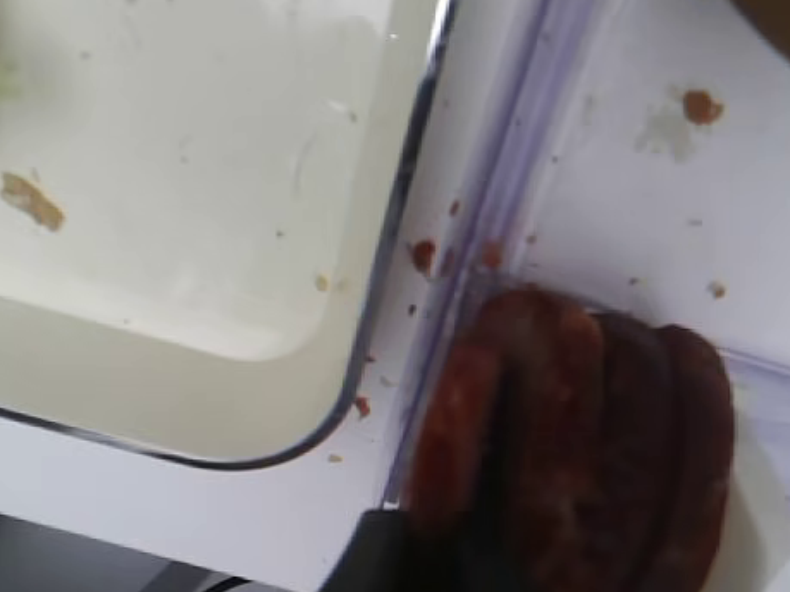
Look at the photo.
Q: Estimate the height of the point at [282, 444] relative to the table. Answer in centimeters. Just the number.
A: 2.5
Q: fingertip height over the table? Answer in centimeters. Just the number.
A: 6.7
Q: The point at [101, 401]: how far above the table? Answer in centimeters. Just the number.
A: 1.9
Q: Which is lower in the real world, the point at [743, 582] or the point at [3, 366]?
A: point at [3, 366]
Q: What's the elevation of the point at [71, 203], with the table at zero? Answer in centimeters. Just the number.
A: 0.0
